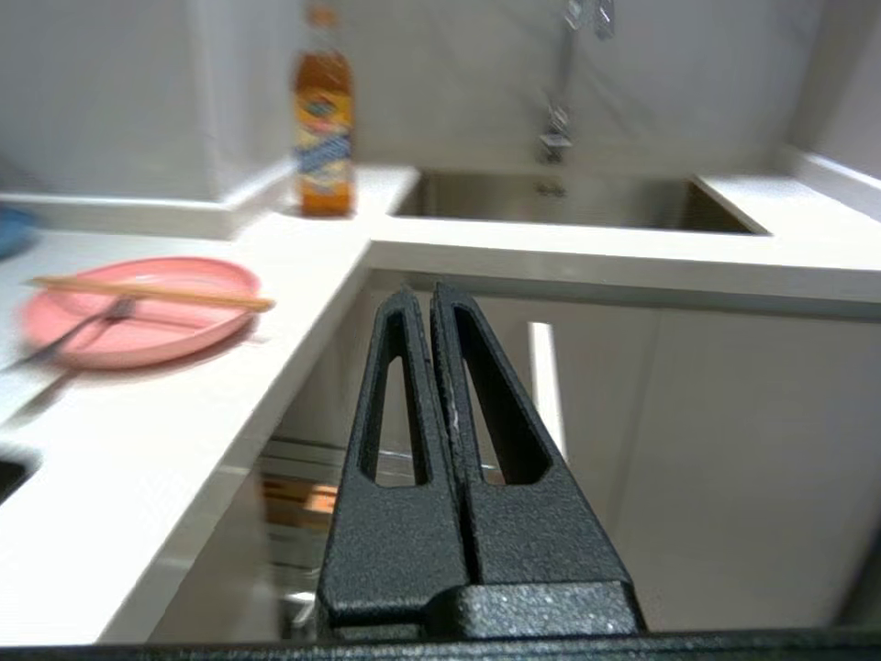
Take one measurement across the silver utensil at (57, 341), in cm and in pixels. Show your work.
Physical span ≈ 12.3 cm
Endpoints: (3, 371), (135, 301)
Span in pixels = √((135 - 3)² + (371 - 301)²) = 149 px
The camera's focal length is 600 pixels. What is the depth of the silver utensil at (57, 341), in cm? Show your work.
Distance from the camera = focal length × physical span / span in pixels = 600 × 12.3 / 149 = 49.5 cm
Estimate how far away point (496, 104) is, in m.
1.214
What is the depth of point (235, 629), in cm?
47.0
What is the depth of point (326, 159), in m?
0.780
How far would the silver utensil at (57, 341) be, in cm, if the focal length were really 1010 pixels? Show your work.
Distance from the camera = focal length × physical span / span in pixels = 1010 × 12.3 / 149 = 83.4 cm
